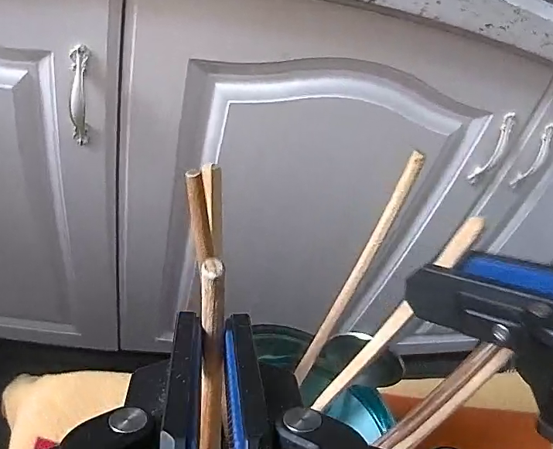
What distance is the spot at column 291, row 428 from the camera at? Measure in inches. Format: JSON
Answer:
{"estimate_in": 3.2}
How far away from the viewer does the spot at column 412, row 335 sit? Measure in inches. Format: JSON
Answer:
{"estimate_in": 33.7}
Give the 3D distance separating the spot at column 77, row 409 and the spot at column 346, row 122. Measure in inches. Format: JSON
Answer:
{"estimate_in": 13.9}
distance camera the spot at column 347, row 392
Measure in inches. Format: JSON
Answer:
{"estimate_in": 9.3}
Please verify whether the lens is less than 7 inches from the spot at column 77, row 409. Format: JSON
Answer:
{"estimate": false}
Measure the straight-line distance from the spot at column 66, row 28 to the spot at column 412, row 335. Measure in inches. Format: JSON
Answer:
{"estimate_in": 30.1}
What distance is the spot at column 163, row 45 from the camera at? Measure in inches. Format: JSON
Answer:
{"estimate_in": 14.7}
